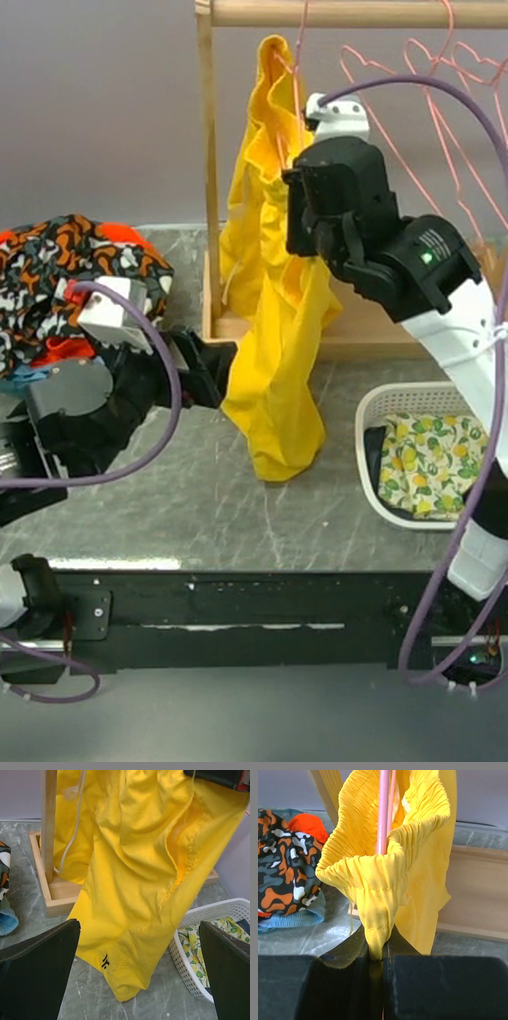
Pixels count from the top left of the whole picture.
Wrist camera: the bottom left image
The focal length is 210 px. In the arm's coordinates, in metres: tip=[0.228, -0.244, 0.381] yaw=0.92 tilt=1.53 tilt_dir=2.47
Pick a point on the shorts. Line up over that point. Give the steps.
Shorts: pixel (132, 877)
Where the gripper would land: (73, 1010)
Error right in the picture ≈ 0.028 m
Error up in the picture ≈ 0.162 m
Picture right, in the arm's axes = (cos(yaw), sin(yaw)) = (cos(0.92), sin(0.92)) = (0.606, 0.796)
Picture up, in the arm's axes = (-sin(yaw), cos(yaw)) = (-0.796, 0.606)
Move = error right × picture right + error up × picture up = 0.028 × (0.606, 0.796) + 0.162 × (-0.796, 0.606) = (-0.112, 0.120) m
New position = tip + move = (0.228, -0.244) + (-0.112, 0.120) = (0.116, -0.124) m
Length of the move = √((-0.112)² + 0.120²) = 0.164 m
Lined up already (within 0.02 m)? 0.164 ≥ 0.02, so no
